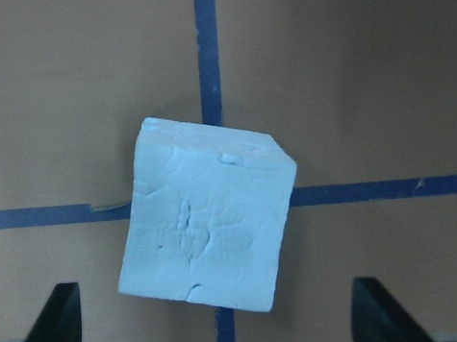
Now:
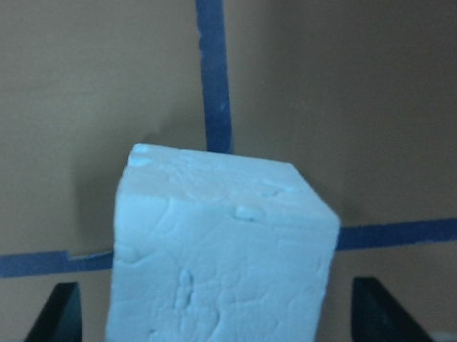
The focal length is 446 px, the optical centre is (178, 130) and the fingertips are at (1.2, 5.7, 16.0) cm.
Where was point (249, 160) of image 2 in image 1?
[235, 131]
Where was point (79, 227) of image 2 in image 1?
[100, 185]
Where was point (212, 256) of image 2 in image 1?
[205, 190]
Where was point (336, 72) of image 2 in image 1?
[305, 61]
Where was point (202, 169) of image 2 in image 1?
[198, 134]
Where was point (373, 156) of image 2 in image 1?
[334, 129]
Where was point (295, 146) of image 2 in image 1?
[273, 122]
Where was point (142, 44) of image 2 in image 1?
[152, 39]
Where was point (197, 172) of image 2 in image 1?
[194, 136]
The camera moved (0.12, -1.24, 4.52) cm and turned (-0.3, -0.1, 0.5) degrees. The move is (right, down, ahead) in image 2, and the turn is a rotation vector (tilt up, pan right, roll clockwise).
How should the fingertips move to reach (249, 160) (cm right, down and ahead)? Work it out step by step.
Match in image 1: (235, 131)
Lens distortion: small
Without the rotation = (235, 131) rotated by (0.3, 0.1, -0.5) degrees = (236, 128)
Parallax in y = 128 - 160 = -32 px
Pixels from centre = 128 - 130 = -2 px
Depth = (focal length * move down - pixels from centre * move ahead) / parallax = (446 * (-1.24) - (-2) * 4.52) / (-32) = (-553.04 - (-9.04)) / (-32) = -544 / (-32) = 17.0 cm
Right of the camera = (x - centre x) * depth / focal length = (249 - 178) * 17.0 / 446 = 2.7 cm
Down from the camera = (y - centre y) * depth / focal length = (160 - 130) * 17.0 / 446 = 1.1 cm
From the fingertips = (right, down, depth) - fingertips = (2.7, 1.1, 17.0) - (1.2, 5.7, 16.0) = (1.5, -4.6, 1.0) cm
Would closing now pinch that exact spot? no
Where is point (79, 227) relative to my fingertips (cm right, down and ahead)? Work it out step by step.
Match in image 1: (100, 185)
Lens distortion: small
Without the rotation = (100, 185) rotated by (0.3, 0.1, -0.5) degrees = (101, 183)
Parallax in y = 183 - 227 = -44 px
Pixels from centre = 183 - 130 = 53 px
Depth = (focal length * move down - pixels from centre * move ahead) / parallax = (446 * (-1.24) - 53 * 4.52) / (-44) = (-553.04 - 239.56) / (-44) = -792.6 / (-44) = 18.0 cm
Right of the camera = (x - centre x) * depth / focal length = (79 - 178) * 18.0 / 446 = -4.0 cm
Down from the camera = (y - centre y) * depth / focal length = (227 - 130) * 18.0 / 446 = 3.9 cm
From the fingertips = (right, down, depth) - fingertips = (-4.0, 3.9, 18.0) - (1.2, 5.7, 16.0) = (-5.2, -1.8, 2.0) cm
Would closing now pinch that exact spot? no
